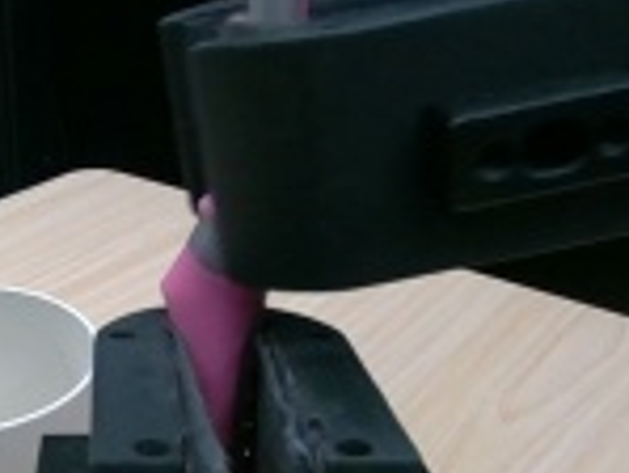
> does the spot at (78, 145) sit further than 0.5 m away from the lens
yes
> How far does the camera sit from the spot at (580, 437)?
0.402 m
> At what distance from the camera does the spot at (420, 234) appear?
0.086 m
